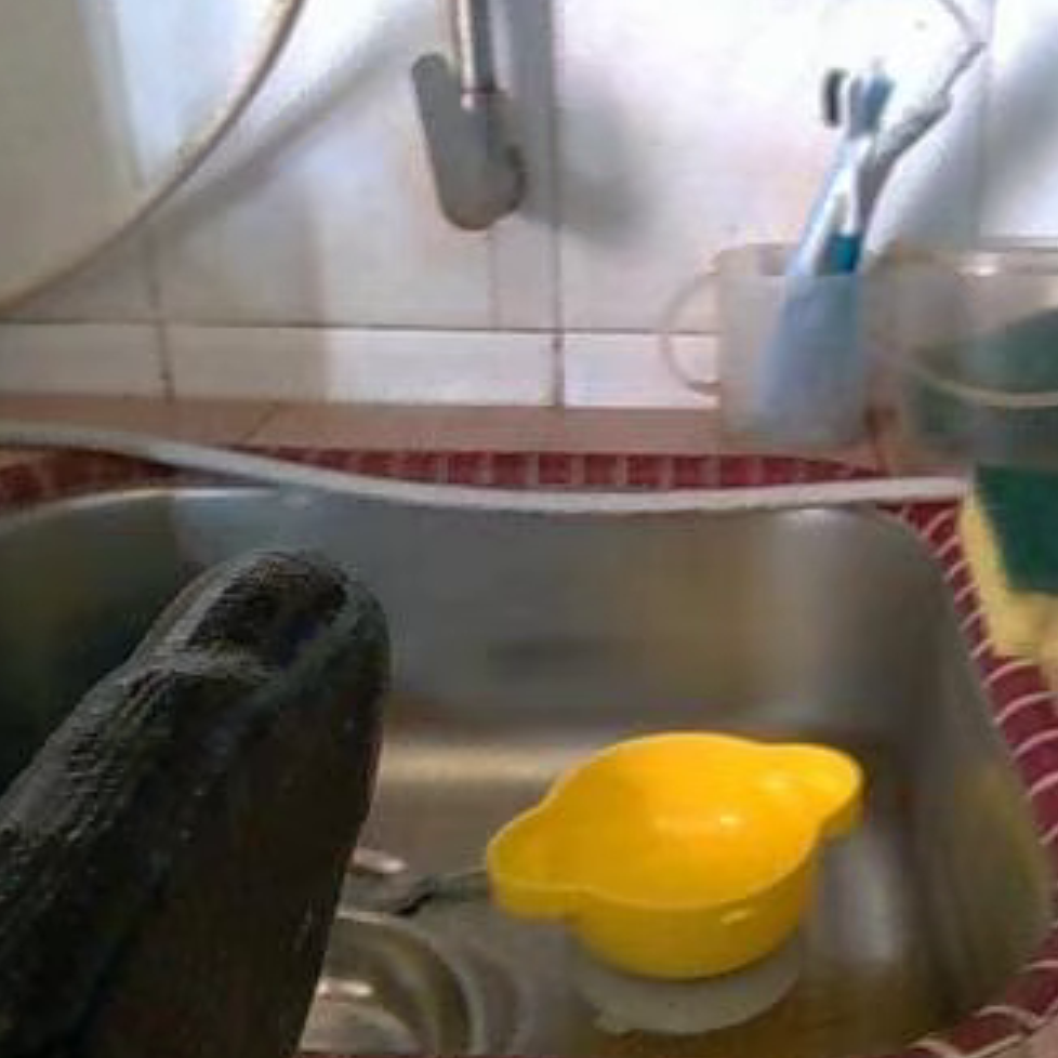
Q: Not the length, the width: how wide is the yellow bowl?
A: 117 mm
